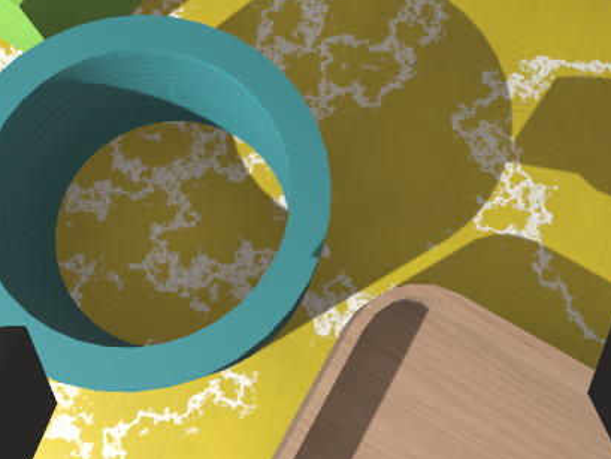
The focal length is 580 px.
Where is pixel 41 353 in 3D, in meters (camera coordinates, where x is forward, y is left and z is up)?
(0.133, 0.061, -0.028)

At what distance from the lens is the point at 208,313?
0.603ft

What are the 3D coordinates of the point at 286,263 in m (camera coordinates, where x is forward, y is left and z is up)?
(0.139, 0.005, -0.008)

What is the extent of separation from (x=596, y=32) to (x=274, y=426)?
0.18 metres

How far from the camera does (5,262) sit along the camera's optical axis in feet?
0.48

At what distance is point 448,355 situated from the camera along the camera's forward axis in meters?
0.18

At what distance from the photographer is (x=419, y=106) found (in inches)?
7.91

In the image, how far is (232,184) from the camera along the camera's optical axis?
0.633 ft

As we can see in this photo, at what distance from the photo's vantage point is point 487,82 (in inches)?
8.02

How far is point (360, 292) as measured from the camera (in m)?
0.19

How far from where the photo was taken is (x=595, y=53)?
208 mm

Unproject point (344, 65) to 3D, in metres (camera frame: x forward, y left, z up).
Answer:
(0.203, -0.014, 0.058)

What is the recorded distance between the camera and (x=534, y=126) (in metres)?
0.20
